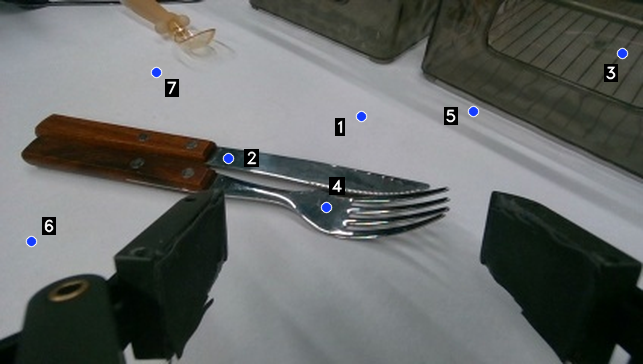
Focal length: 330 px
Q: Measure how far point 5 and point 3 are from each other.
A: Roughly 6.7cm in a straight line.
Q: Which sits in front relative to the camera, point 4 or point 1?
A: Point 4, by the look of it.
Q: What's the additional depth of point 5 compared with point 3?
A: 5.3cm farther.
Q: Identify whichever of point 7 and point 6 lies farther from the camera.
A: The more distant is point 7.
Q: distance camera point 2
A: Roughly 16.2cm from the viewpoint.
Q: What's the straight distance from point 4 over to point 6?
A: They're about 12.7cm apart.
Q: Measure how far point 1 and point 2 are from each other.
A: That's roughly 7.9cm.
